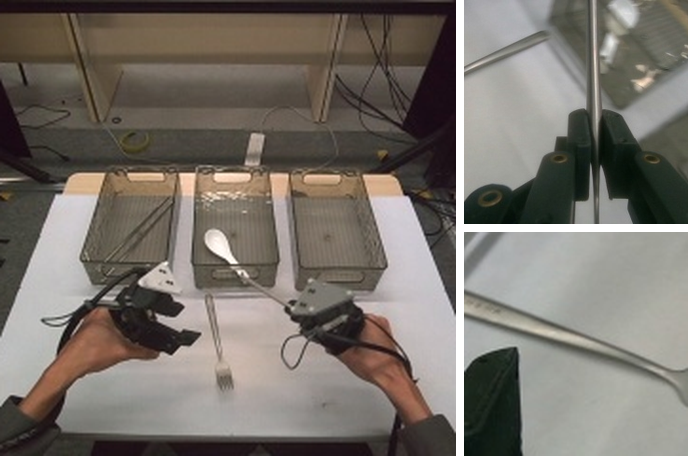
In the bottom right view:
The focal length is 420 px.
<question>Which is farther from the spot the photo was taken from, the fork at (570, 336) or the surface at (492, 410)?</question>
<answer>fork at (570, 336)</answer>
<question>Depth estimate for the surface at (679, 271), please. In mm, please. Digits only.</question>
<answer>231</answer>
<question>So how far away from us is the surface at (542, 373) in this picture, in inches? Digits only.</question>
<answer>8.2</answer>
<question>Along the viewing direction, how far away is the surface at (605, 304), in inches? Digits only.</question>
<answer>8.7</answer>
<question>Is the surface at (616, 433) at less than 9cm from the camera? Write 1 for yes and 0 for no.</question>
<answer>0</answer>
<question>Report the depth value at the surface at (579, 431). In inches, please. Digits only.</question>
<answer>7.8</answer>
